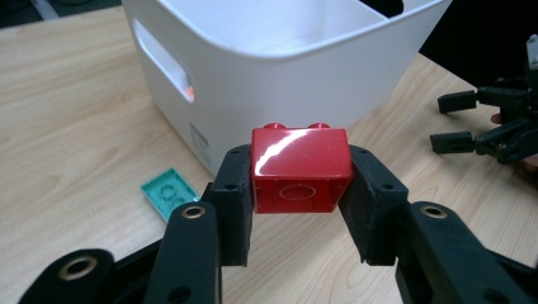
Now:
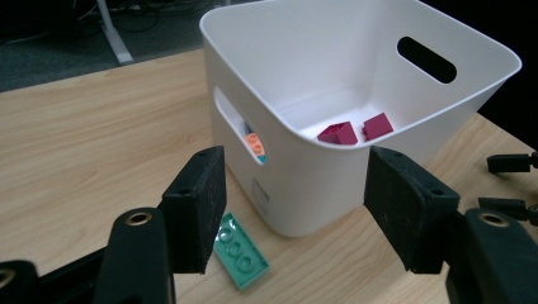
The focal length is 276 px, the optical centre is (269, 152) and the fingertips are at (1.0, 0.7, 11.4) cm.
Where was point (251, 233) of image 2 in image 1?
[198, 189]
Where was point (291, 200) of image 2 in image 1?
[229, 138]
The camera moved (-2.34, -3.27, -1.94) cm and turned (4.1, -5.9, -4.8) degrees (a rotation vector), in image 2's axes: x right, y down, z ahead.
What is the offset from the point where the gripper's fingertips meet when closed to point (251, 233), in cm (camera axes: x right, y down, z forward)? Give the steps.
Match in image 1: (198, 189)
Lens distortion: small
Corrected for the turn = (198, 189) rotated by (-4.1, 5.9, 4.8) degrees = (223, 203)
Parallax in y = 203 - 233 = -30 px
Pixels from centre = 203 - 152 = 51 px
Depth = (focal length × move down - pixels from centre × move ahead) / parallax = (276 × (-3.27) - 51 × (-1.94)) / (-30) = (-902.52 - (-98.94)) / (-30) = -803.58 / (-30) = 26.8 cm
Right of the camera = (x - centre x) × depth / focal length = (251 - 269) × 26.8 / 276 = -1.7 cm
Down from the camera = (y - centre y) × depth / focal length = (233 - 152) × 26.8 / 276 = 7.9 cm
Offset = (right, down, depth) - fingertips = (-1.7, 7.9, 26.8) - (1.0, 0.7, 11.4) = (-2.7, 7.2, 15.4) cm
Would the fingertips close on that exact spot? no
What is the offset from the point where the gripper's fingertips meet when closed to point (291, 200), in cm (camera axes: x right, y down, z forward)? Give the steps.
Match in image 1: (229, 138)
Lens distortion: small
Corrected for the turn = (229, 138) rotated by (-4.1, 5.9, 4.8) degrees = (258, 156)
Parallax in y = 156 - 200 = -44 px
Pixels from centre = 156 - 152 = 4 px
Depth = (focal length × move down - pixels from centre × move ahead) / parallax = (276 × (-3.27) - 4 × (-1.94)) / (-44) = (-902.52 - (-7.76)) / (-44) = -894.76 / (-44) = 20.3 cm
Right of the camera = (x - centre x) × depth / focal length = (291 - 269) × 20.3 / 276 = 1.6 cm
Down from the camera = (y - centre y) × depth / focal length = (200 - 152) × 20.3 / 276 = 3.5 cm
Offset = (right, down, depth) - fingertips = (1.6, 3.5, 20.3) - (1.0, 0.7, 11.4) = (0.6, 2.8, 8.9) cm
Would the fingertips close on that exact spot? no
